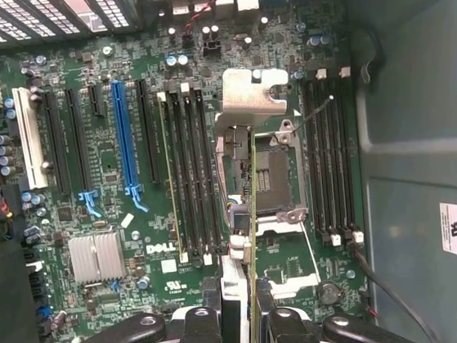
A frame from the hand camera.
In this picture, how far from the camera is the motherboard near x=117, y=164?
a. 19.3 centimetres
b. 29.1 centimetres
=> b.
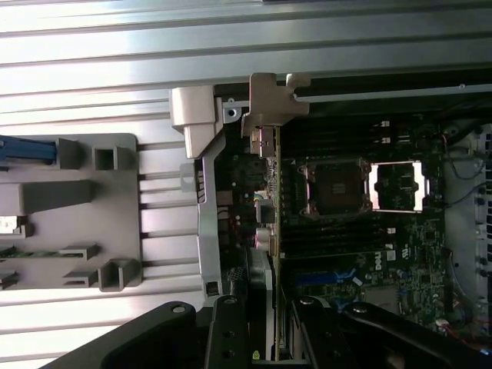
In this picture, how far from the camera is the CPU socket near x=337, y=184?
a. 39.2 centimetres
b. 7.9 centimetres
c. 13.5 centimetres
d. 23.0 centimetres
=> a.
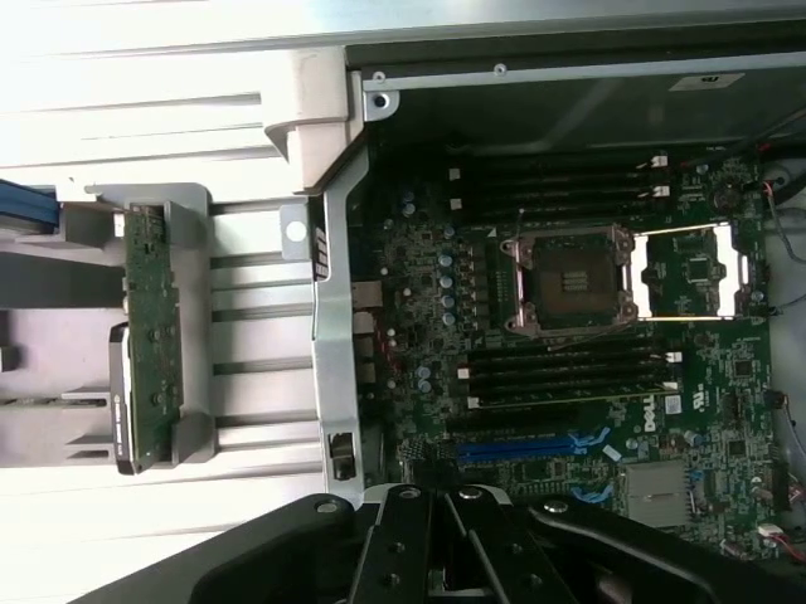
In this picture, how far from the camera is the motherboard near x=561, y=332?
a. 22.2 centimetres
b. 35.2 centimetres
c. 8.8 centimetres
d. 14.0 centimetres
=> b.
